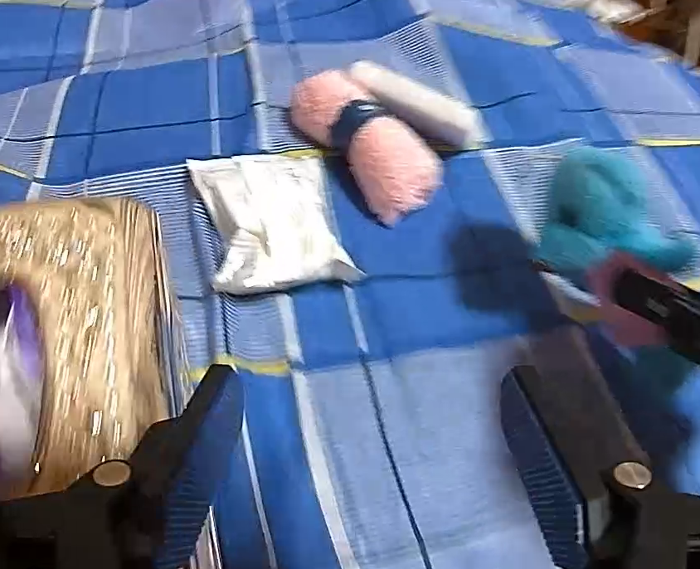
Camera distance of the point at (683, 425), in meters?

0.262 m

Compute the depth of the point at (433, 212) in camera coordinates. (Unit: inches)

13.4 in

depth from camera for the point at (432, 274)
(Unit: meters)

0.311 m

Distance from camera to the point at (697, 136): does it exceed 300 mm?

yes

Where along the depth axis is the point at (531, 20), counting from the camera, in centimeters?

49.6 cm

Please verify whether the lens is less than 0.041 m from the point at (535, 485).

no

